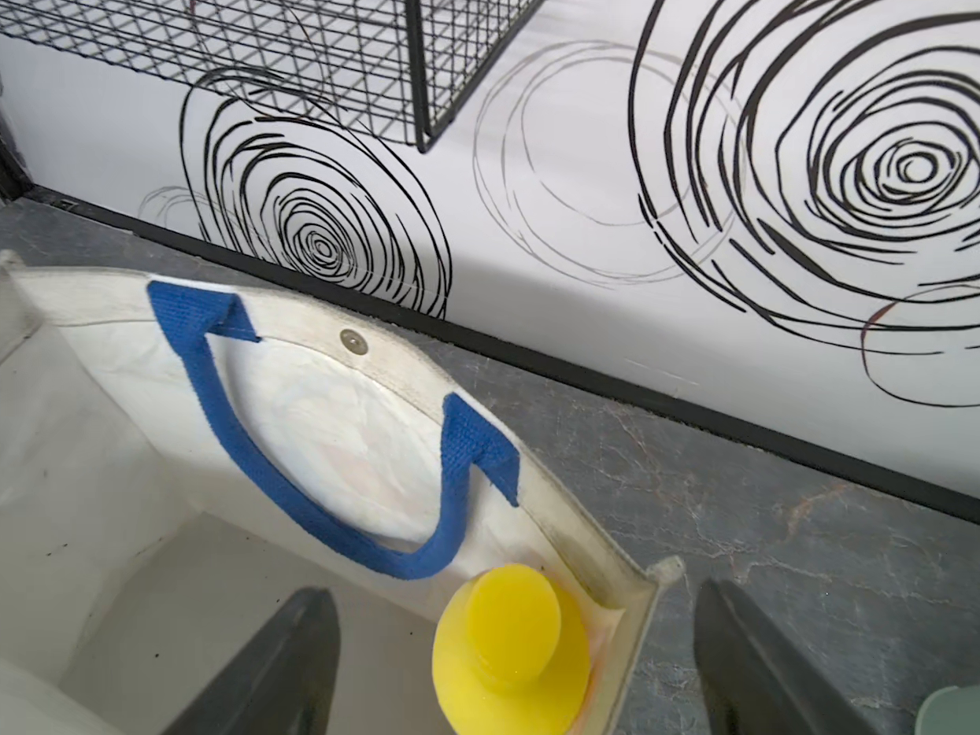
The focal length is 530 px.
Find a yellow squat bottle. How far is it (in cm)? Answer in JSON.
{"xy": [511, 665], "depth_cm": 14.4}
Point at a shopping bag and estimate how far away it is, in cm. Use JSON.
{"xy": [133, 452], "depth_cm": 31.5}
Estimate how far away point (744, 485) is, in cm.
43.3
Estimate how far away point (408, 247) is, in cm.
51.8
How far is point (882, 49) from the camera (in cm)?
28.0
